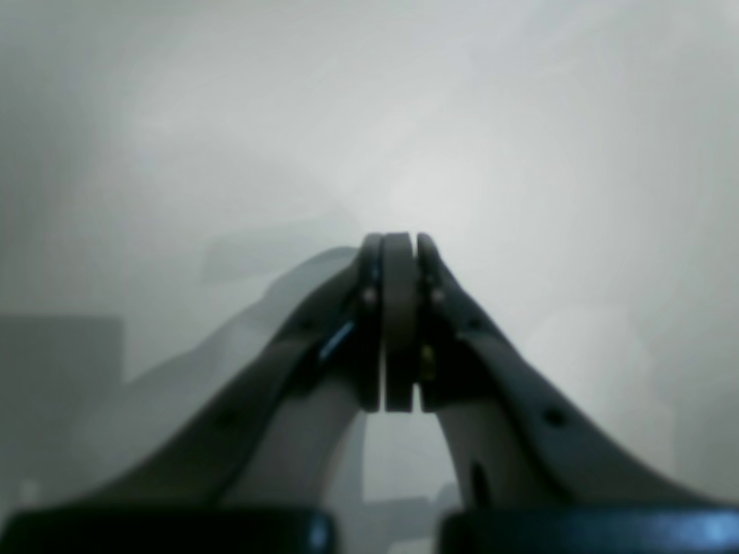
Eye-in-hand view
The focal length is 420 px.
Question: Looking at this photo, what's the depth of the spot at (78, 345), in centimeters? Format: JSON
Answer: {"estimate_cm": 11.9}

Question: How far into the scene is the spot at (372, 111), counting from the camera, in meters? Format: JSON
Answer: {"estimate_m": 0.131}

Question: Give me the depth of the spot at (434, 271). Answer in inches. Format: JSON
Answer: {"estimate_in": 3.9}

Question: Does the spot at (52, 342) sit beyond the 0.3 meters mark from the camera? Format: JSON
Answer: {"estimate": false}

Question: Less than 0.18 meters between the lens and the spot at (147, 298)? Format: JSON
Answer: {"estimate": true}

